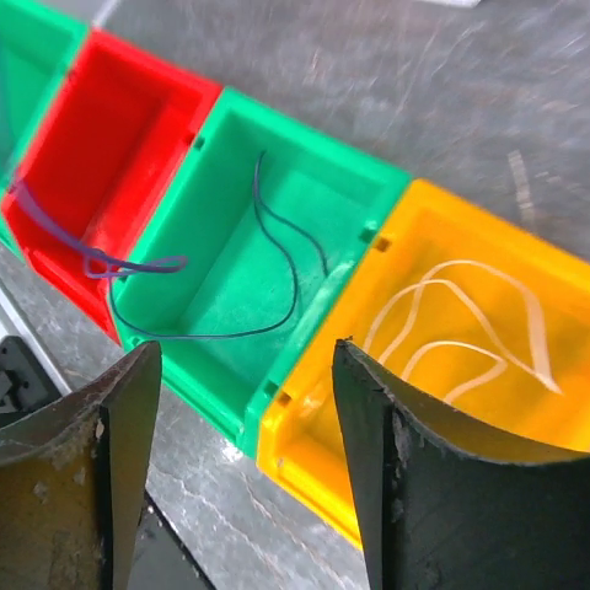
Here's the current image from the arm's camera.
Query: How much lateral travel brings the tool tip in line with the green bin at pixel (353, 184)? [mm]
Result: right 58 millimetres
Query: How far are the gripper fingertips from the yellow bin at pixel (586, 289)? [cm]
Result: 14.5 centimetres
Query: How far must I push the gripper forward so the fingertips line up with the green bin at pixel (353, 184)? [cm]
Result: 12.8 centimetres
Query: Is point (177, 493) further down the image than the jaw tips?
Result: yes
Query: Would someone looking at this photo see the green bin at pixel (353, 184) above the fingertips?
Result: yes
